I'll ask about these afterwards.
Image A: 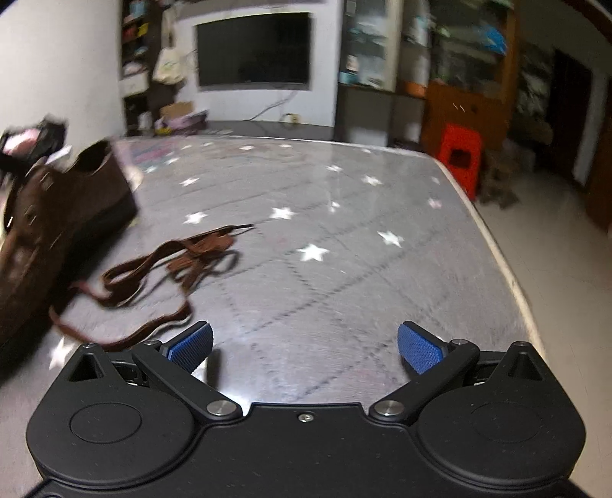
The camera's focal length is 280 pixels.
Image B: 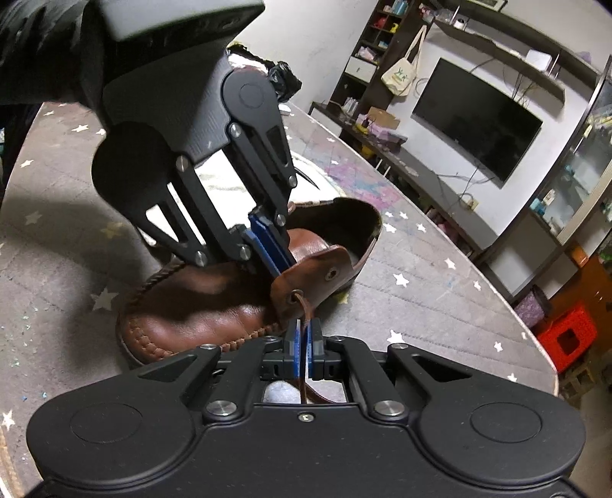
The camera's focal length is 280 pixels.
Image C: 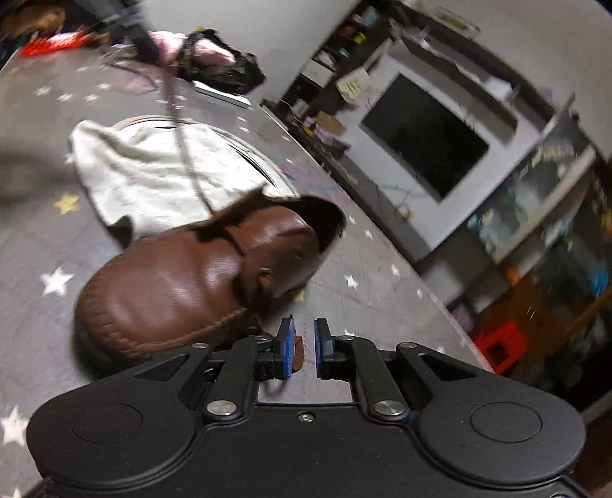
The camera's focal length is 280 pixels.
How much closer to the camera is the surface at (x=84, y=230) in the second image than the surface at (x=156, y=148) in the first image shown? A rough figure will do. 0.3 metres
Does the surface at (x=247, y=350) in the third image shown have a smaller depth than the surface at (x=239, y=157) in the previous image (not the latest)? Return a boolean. true
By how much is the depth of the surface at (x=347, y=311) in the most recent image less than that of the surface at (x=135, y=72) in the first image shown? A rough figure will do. 1.5 metres
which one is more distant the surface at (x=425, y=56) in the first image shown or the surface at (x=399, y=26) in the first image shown the surface at (x=425, y=56) in the first image shown
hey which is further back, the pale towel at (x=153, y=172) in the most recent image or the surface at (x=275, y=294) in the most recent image the pale towel at (x=153, y=172) in the most recent image
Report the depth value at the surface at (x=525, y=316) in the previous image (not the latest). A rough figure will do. 1.5 metres
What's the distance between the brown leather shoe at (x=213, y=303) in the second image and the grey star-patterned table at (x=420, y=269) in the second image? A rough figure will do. 0.3 metres
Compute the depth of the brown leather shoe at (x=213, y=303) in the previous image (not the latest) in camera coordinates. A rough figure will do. 0.2 metres
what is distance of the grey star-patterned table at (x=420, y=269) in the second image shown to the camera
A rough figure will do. 0.4 metres
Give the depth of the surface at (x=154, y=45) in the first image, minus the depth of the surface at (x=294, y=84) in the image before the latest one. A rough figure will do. 1.1 metres
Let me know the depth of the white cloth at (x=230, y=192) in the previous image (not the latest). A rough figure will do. 0.4 metres
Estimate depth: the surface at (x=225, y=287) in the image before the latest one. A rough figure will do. 0.2 metres
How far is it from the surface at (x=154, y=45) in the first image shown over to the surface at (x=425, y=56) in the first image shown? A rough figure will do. 2.2 metres
